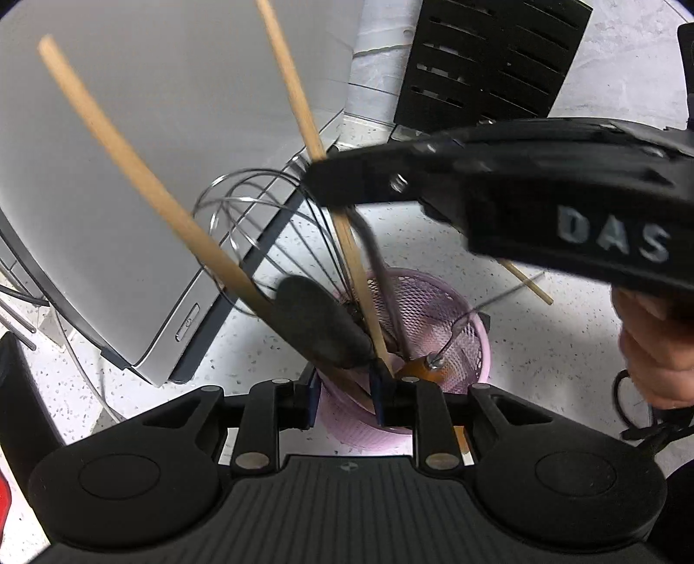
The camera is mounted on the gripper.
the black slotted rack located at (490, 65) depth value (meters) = 0.240
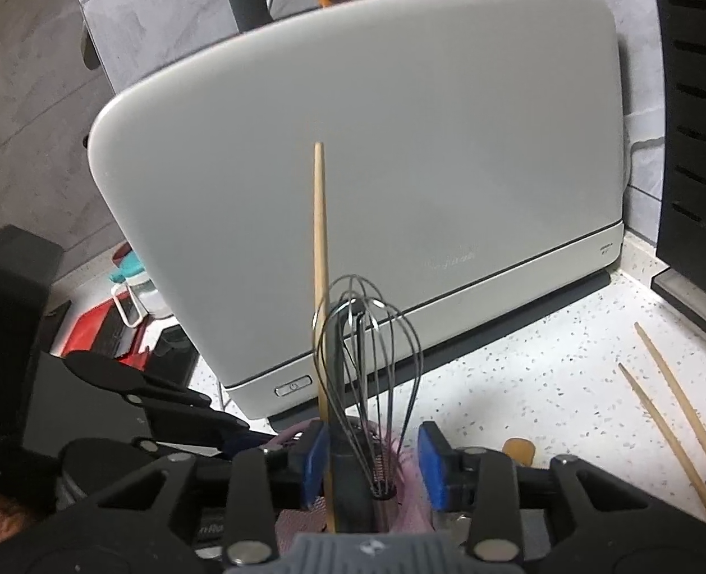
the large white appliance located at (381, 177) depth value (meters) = 0.250
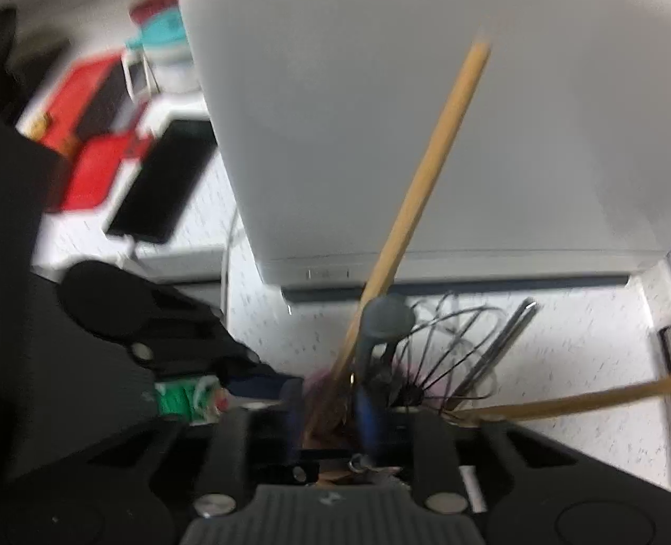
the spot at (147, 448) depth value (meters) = 0.073
